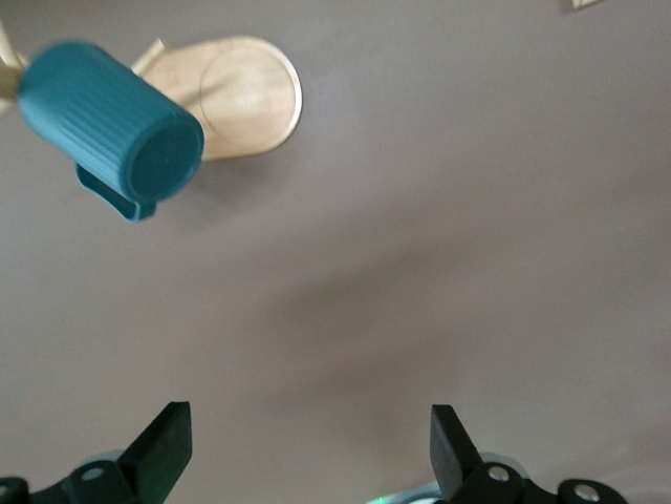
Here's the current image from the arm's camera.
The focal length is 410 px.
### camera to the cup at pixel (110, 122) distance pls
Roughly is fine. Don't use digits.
Twenty-eight centimetres.

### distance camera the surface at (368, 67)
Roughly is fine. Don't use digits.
Fifty centimetres.

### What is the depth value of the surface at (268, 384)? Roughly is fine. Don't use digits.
Sixty-two centimetres.

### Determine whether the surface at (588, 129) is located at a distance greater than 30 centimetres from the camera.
Yep.

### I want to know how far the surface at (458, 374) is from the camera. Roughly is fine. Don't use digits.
Sixty-two centimetres.

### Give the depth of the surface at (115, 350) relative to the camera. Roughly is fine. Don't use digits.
Sixty centimetres.

